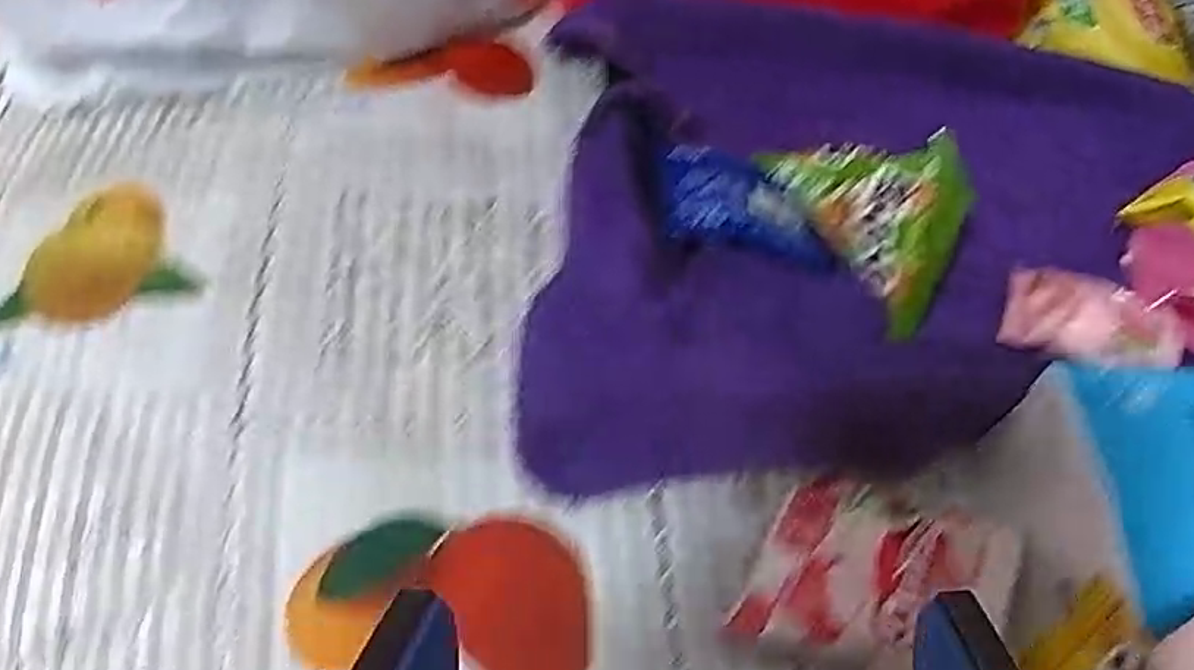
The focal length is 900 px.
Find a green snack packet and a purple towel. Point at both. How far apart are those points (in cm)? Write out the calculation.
Green snack packet: at (892, 214), depth: about 29.3 cm
Purple towel: at (665, 359), depth: about 24.1 cm
Offset in the image plane: about 9.0 cm
Depth offset = 29.3 - 24.1 = 5.2 cm
Distance = sqrt(offset in the image plane^2 + depth offset^2) = sqrt(9.0^2 + 5.2^2) = 10.4 cm
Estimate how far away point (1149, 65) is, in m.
0.430
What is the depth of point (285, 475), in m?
0.238
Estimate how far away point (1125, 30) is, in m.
0.433
